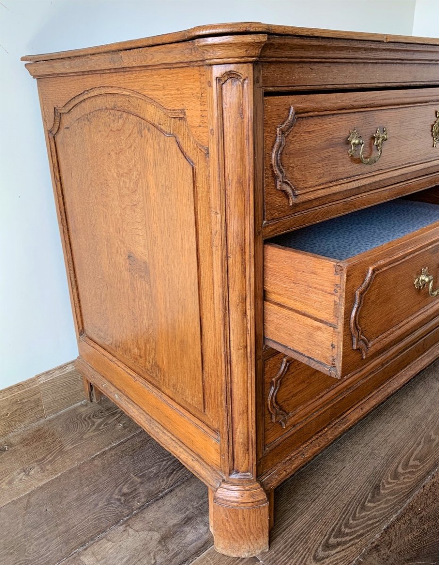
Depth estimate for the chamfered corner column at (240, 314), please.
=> 1.25 m
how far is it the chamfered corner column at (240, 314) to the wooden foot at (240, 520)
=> 0.38 m
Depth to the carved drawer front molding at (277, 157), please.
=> 1.18 m
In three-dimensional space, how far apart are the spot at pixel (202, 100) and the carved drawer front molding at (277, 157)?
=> 0.14 m
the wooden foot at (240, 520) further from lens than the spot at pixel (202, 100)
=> yes
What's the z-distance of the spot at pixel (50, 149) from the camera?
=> 1.61 m
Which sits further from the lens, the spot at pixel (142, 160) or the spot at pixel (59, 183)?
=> the spot at pixel (59, 183)
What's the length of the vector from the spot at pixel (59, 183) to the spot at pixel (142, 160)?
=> 0.35 m
